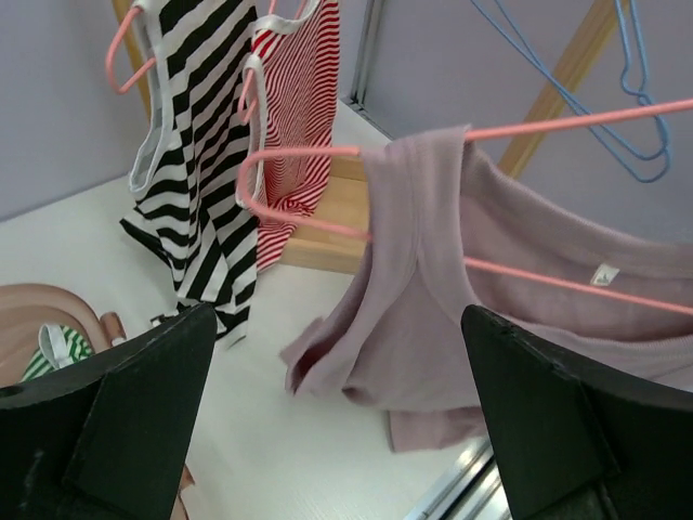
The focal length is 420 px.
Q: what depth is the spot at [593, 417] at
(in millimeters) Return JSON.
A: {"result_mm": 75}
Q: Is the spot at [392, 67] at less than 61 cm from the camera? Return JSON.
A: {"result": false}
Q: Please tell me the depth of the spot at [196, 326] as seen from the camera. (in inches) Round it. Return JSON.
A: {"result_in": 5}
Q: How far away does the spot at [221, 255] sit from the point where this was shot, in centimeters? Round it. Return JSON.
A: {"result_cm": 63}
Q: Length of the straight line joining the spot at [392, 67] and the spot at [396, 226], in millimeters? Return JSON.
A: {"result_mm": 833}
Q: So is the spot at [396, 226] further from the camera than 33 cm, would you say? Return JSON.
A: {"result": false}
